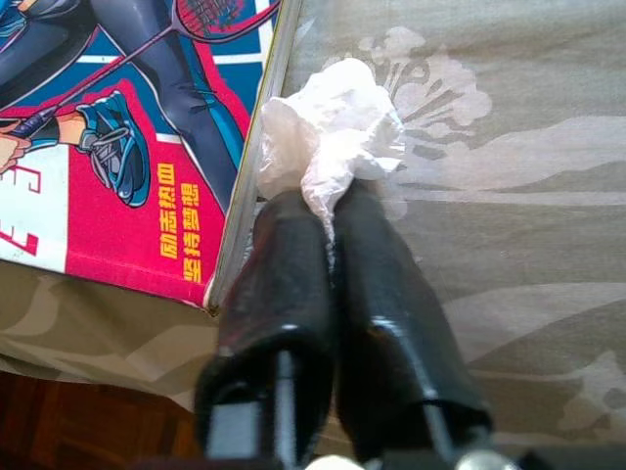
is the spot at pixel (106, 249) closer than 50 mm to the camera no
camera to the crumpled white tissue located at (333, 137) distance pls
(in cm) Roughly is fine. 10
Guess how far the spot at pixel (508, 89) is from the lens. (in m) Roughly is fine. 0.10
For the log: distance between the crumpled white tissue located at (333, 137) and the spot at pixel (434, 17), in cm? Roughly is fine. 5
